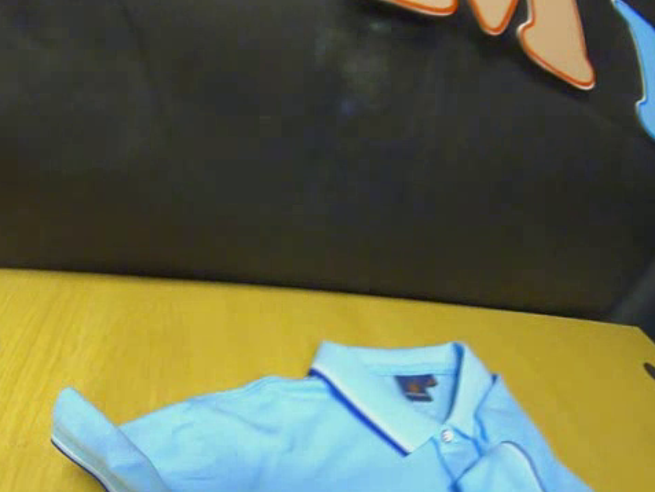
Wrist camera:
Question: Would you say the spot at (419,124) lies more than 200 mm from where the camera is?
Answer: Yes.

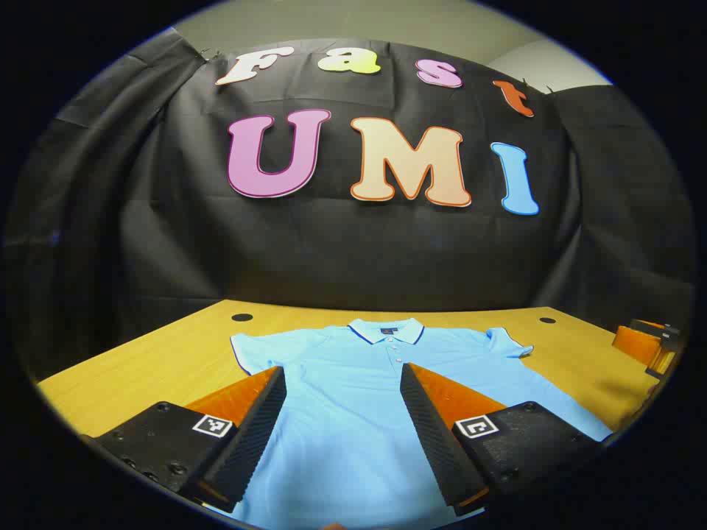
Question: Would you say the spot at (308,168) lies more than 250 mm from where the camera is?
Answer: Yes.

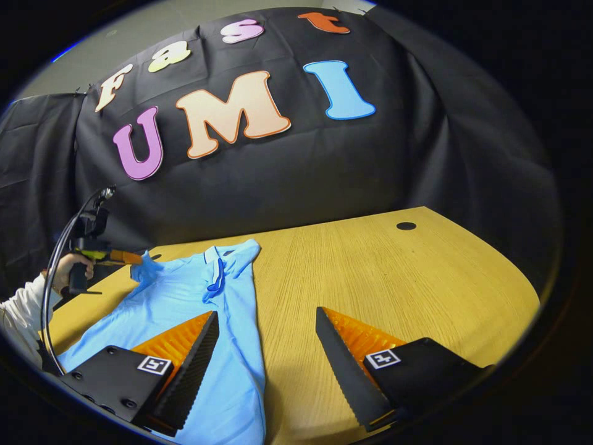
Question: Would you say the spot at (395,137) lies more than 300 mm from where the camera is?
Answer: Yes.

